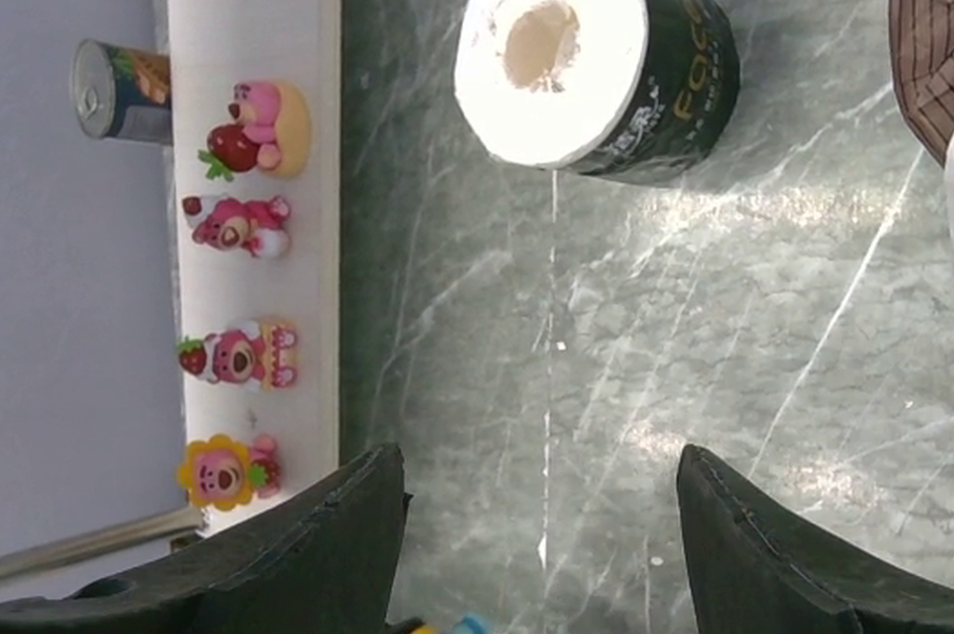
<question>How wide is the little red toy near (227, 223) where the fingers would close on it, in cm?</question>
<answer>around 3 cm</answer>
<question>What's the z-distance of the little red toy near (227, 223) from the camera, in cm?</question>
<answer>around 46 cm</answer>
